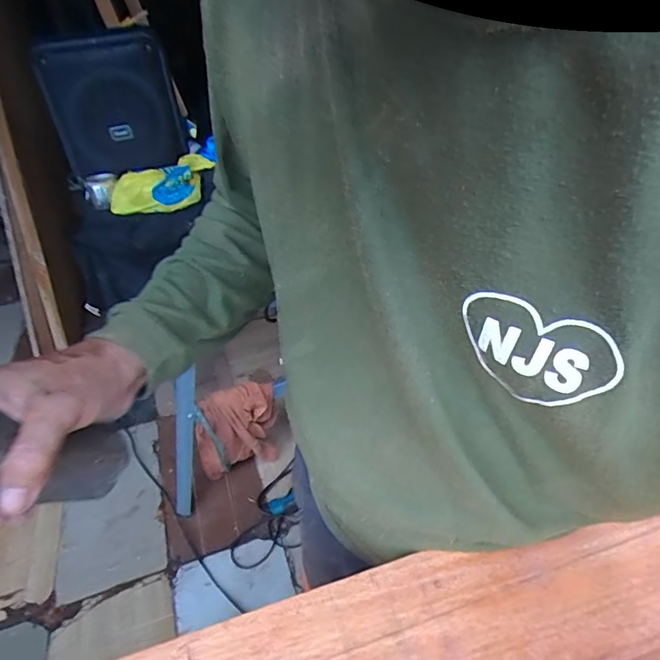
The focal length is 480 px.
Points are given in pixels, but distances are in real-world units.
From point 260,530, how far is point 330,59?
141.3cm

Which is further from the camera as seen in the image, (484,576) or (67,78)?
(67,78)

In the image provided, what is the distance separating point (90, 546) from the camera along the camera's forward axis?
140.8cm

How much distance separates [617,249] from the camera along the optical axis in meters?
0.178

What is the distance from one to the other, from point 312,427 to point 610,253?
22.3 cm

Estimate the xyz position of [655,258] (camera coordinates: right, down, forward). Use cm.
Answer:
(11.8, -2.6, 17.5)

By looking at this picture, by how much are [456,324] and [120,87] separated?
3.590 ft

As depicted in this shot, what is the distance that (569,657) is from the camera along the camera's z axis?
0.306 meters

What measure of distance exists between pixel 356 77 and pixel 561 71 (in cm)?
8.5

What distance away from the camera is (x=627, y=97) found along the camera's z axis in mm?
152

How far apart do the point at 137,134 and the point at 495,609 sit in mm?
1154

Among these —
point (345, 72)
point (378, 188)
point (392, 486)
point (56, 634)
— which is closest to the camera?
point (345, 72)

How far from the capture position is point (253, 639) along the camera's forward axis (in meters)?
0.324

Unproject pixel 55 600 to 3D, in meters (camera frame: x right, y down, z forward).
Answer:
(-0.733, 0.721, 1.289)

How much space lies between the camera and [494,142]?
0.612ft

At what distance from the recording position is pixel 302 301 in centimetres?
31.2

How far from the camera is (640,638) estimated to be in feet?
1.021

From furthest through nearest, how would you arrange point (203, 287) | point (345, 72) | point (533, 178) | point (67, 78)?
point (67, 78), point (203, 287), point (345, 72), point (533, 178)

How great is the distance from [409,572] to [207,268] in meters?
0.285

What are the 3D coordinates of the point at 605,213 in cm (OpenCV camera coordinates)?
(10.1, -4.3, 17.7)

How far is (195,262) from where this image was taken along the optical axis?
1.334 feet

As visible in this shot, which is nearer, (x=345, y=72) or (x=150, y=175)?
(x=345, y=72)
